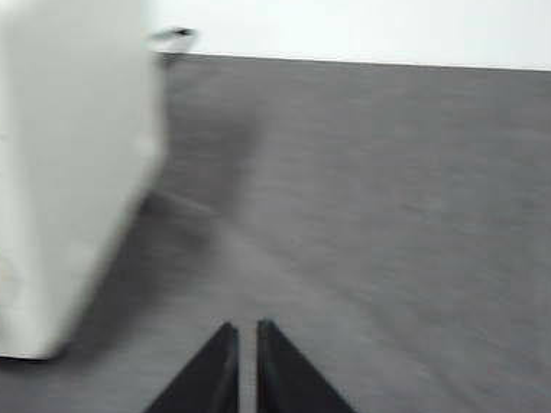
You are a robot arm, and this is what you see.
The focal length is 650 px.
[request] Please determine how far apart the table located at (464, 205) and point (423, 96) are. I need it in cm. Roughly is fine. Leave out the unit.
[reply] 20
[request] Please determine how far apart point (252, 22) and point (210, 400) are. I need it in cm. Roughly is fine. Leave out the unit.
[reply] 66
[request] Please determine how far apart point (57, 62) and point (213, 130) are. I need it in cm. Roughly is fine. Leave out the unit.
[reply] 31
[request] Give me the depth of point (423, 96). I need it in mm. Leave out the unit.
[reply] 662
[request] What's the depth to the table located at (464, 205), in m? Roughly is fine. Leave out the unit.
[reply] 0.49
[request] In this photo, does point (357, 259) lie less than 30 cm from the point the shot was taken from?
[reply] nope
